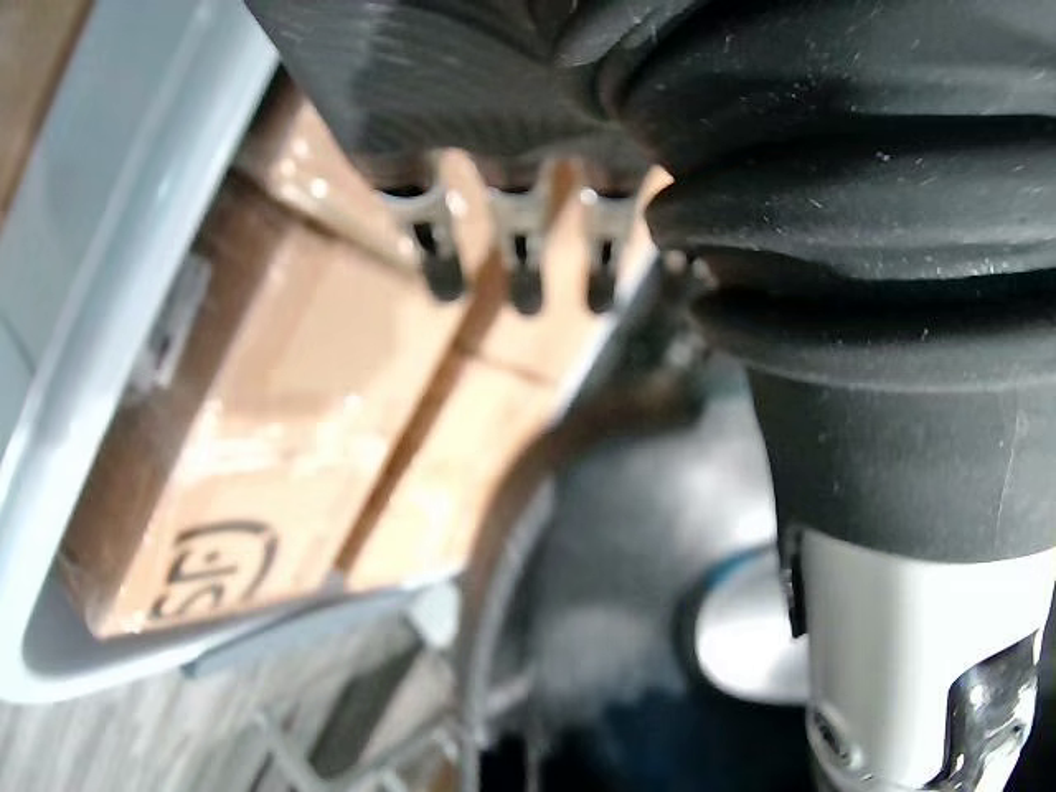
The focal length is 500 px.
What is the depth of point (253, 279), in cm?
26.2
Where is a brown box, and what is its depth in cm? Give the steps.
Pixel: (228, 487)
Opposite edges: (142, 630), (348, 246)
Apparent size = sqrt((348 - 142)^2 + (630 - 246)^2) = 436 px
Physical size: about 26.1 cm
Distance = focal length * physical size / apparent size = 500 * 26.1 / 436 = 29.9 cm
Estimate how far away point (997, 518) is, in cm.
6.2
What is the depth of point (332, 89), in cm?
8.7
